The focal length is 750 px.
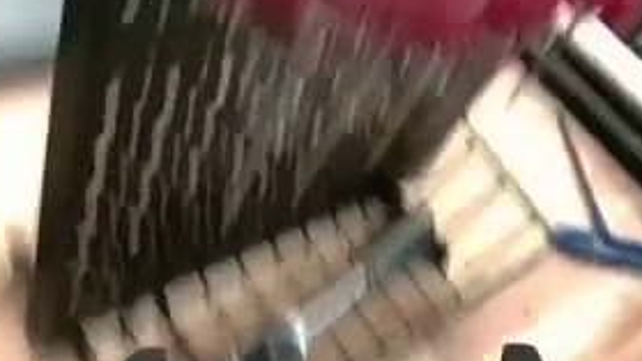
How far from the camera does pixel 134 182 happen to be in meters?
0.291

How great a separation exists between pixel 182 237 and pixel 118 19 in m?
0.164

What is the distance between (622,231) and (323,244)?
1.013ft

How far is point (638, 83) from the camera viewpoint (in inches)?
30.36

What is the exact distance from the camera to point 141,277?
367 mm

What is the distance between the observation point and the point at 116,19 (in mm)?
216

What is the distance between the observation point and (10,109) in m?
0.494

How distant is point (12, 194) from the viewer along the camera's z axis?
447 millimetres

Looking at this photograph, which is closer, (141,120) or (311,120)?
(141,120)

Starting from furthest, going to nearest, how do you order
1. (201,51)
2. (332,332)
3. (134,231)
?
(332,332), (134,231), (201,51)

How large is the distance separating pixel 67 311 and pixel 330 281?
19.2 centimetres

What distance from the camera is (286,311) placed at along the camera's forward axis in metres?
0.458

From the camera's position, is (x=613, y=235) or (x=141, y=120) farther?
(x=613, y=235)

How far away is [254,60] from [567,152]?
0.506 metres

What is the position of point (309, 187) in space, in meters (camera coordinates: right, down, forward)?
(-0.007, 0.005, 0.422)

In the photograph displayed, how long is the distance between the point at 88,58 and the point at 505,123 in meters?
0.551

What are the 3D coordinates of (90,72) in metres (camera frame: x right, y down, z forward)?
(-0.069, -0.032, 0.224)

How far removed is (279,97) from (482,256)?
1.027 ft

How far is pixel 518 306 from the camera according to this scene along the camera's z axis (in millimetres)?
556

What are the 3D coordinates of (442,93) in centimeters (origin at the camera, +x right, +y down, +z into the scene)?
(6.7, -4.7, 42.7)

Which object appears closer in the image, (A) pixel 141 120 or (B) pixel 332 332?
(A) pixel 141 120

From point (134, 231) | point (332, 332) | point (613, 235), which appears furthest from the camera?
point (613, 235)

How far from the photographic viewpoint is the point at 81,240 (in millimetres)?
295
